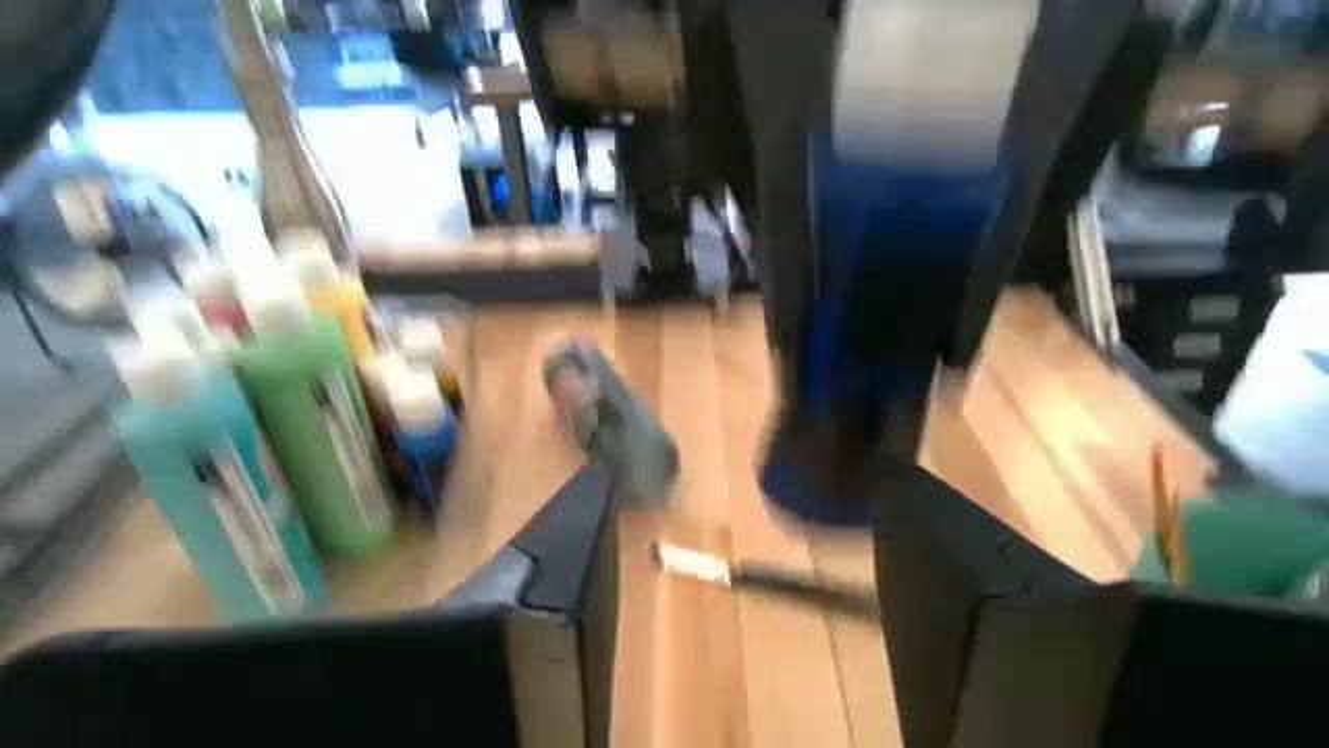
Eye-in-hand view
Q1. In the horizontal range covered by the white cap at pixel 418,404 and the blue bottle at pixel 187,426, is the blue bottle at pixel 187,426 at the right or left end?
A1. left

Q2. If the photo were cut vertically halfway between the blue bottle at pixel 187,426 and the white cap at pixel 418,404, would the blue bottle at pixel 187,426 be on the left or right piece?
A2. left

